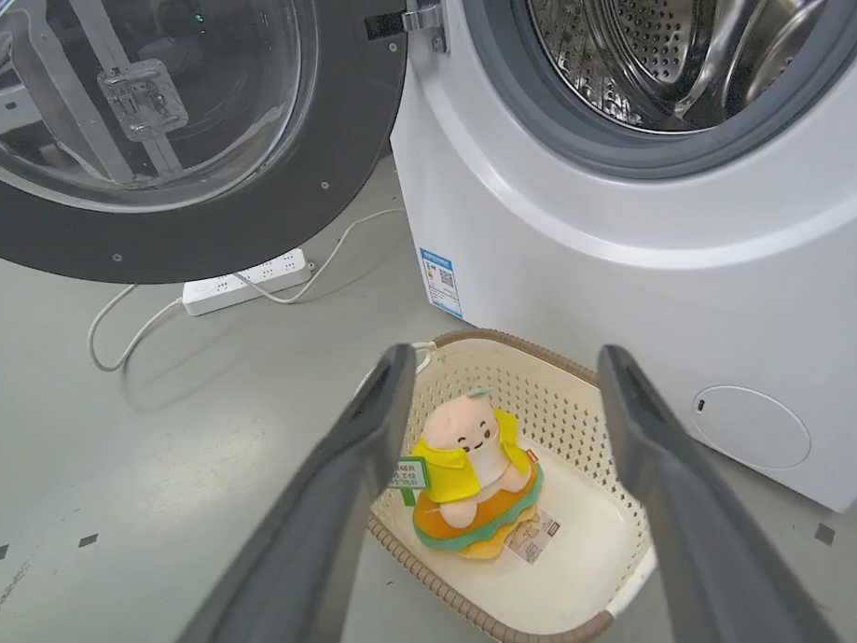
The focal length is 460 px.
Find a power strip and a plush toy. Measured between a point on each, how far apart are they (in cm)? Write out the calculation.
Power strip: at (208, 295), depth: about 86.8 cm
Plush toy: at (477, 500), depth: about 44.6 cm
Gap across the image: about 58.2 cm
Depth gap = 86.8 - 44.6 = 42.2 cm
Distance = sqrt(gap across the image^2 + depth gap^2) = sqrt(58.2^2 + 42.2^2) = 71.9 cm
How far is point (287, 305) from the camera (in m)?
0.867
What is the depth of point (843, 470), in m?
0.423
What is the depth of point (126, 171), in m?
0.377
